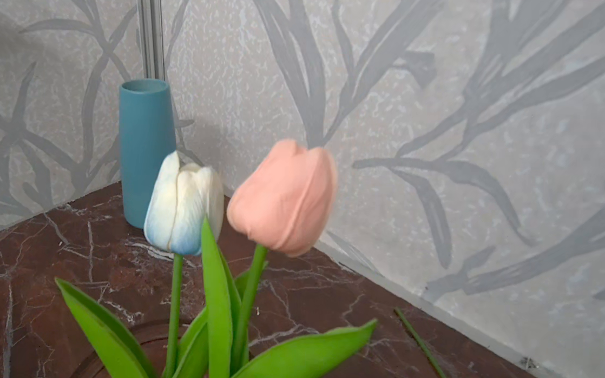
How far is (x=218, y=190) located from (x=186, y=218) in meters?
0.023

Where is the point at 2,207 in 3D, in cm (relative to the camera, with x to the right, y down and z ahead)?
(-55.0, 3.2, 55.8)

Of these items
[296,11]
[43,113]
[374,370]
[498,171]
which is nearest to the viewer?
[374,370]

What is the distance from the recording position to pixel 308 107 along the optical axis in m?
0.576

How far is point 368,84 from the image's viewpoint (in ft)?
1.697

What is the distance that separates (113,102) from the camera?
2.239ft

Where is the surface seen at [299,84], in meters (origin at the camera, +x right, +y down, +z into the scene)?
(-0.010, -0.149, 0.571)

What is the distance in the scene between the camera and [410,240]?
56.0 centimetres

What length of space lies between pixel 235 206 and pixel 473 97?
393 mm

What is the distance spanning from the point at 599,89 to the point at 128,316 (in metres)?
0.533

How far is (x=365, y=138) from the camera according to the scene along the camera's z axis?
21.50 inches

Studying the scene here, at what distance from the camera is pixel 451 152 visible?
496 millimetres

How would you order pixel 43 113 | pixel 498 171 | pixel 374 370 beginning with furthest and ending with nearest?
pixel 43 113
pixel 498 171
pixel 374 370

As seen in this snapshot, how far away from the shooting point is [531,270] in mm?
494

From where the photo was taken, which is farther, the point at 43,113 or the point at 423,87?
the point at 43,113

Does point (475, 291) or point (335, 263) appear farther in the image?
point (335, 263)

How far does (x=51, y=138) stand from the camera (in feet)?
1.954

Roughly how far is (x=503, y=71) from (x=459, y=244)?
19.8 centimetres

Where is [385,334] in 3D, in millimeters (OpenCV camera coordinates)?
(93, 166, 486)

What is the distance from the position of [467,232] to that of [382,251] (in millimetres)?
114

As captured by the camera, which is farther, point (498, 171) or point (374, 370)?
point (498, 171)

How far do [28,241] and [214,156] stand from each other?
0.372 metres

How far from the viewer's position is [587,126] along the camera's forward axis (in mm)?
426
